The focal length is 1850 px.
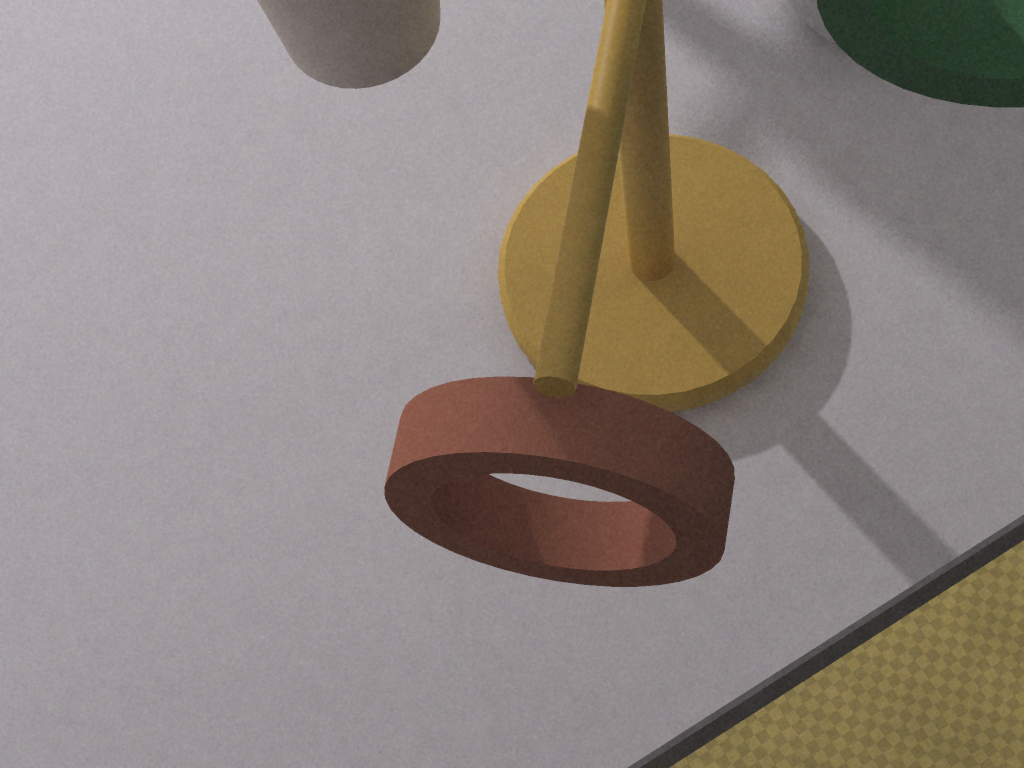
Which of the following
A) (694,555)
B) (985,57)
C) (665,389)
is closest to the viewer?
(985,57)

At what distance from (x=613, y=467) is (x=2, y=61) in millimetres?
451

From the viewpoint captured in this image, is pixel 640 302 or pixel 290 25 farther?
pixel 640 302

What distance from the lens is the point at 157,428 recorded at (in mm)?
755

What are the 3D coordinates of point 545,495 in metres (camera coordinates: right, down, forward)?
(0.011, 0.037, 0.610)

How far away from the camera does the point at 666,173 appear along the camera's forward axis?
681mm

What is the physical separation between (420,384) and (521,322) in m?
0.05

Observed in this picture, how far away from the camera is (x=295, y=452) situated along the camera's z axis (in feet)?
2.44

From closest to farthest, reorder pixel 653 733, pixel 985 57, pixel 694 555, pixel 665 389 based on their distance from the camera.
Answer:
pixel 985 57
pixel 694 555
pixel 653 733
pixel 665 389

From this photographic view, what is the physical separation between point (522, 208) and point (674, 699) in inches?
8.41

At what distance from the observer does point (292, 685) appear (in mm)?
702

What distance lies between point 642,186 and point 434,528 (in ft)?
0.55

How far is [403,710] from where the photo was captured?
2.273 feet

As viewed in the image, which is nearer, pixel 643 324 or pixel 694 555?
pixel 694 555

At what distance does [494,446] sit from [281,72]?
0.35 meters

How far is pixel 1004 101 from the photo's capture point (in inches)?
20.95

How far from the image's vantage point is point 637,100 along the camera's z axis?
0.63 metres

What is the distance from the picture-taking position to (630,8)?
1.876ft

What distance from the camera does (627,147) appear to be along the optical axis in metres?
0.66

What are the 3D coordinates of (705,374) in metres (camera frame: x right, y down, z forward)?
(0.076, -0.004, 0.725)

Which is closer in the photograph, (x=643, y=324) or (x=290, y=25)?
(x=290, y=25)

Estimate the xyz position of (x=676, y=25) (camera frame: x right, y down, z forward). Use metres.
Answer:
(0.072, -0.158, 0.815)

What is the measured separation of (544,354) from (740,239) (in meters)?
0.25
